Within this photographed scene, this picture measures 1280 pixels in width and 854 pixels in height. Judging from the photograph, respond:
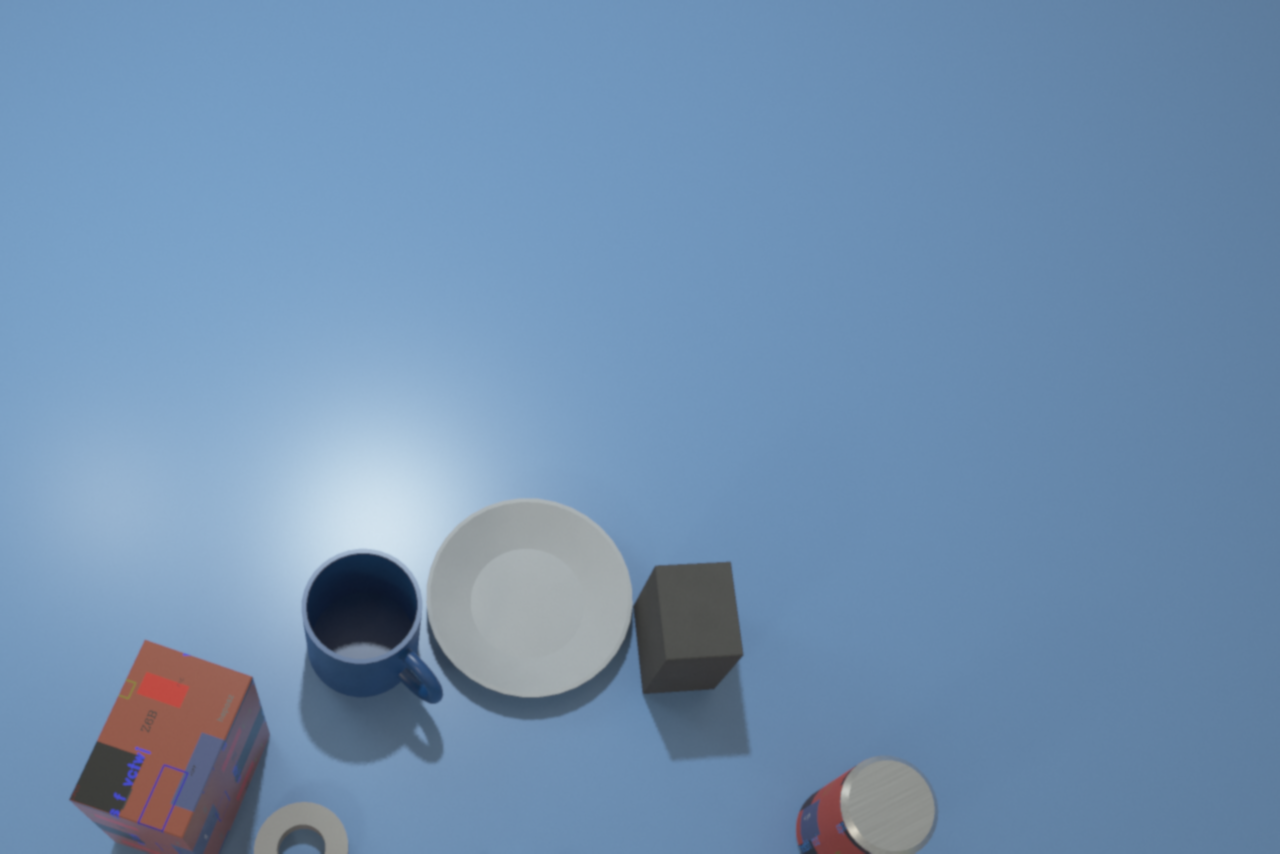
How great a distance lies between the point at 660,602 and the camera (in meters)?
1.01

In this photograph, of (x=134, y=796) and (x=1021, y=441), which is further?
(x=1021, y=441)

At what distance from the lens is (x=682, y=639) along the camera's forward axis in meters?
1.00

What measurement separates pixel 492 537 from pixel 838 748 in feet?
0.99

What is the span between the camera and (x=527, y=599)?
1096 mm

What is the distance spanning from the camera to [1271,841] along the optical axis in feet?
3.67

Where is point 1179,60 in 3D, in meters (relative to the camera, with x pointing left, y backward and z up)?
(-0.520, -1.422, 0.353)

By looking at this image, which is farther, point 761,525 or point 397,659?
point 761,525

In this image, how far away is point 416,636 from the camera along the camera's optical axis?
1.00m

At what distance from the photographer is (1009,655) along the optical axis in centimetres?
114.5

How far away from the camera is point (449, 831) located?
102.4 cm

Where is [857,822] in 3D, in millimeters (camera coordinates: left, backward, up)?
(-140, -950, -254)

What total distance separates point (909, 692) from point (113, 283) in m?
0.69

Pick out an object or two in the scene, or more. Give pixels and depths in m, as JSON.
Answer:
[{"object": "box", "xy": [174, 755], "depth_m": 0.856}, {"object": "mug", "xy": [366, 625], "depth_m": 1.069}]

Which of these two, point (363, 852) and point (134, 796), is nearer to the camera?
point (134, 796)

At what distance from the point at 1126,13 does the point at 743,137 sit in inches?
16.93

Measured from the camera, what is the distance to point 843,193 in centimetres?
129.5

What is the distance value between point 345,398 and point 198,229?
18.8cm
